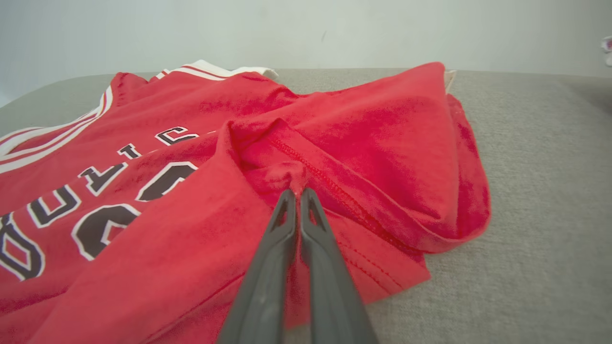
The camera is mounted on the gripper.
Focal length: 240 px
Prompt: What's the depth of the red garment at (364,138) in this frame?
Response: The red garment at (364,138) sits about 14.2 centimetres away.

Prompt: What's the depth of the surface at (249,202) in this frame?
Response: The surface at (249,202) sits about 11.7 centimetres away.

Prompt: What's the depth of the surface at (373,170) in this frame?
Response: The surface at (373,170) sits about 13.6 centimetres away.

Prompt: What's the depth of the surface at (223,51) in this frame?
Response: The surface at (223,51) sits about 47.8 centimetres away.

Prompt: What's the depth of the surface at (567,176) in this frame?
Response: The surface at (567,176) sits about 14.0 centimetres away.

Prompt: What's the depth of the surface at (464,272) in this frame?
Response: The surface at (464,272) sits about 11.0 centimetres away.

